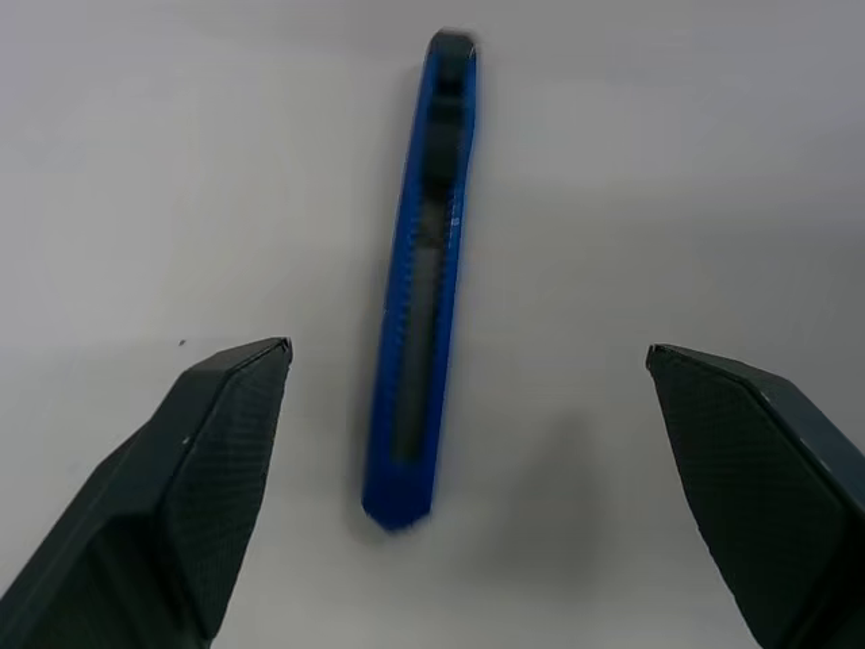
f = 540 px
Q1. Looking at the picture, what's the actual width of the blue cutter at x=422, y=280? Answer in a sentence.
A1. The real-world width of the blue cutter at x=422, y=280 is close to 1.5 cm.

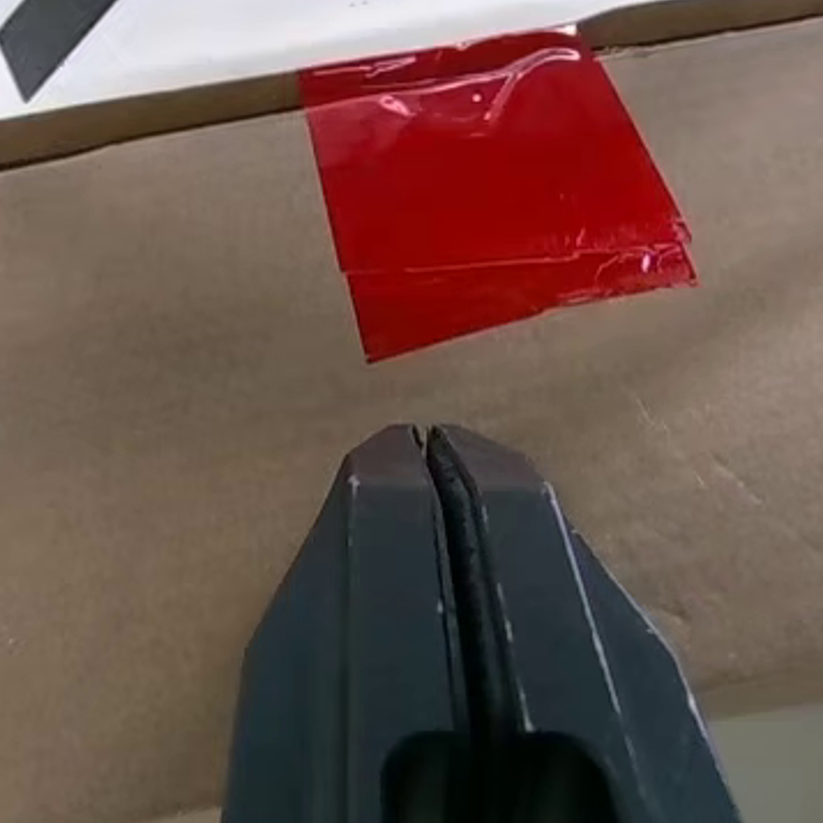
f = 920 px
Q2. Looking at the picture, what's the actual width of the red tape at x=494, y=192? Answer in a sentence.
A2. The real-world width of the red tape at x=494, y=192 is close to 4.5 cm.

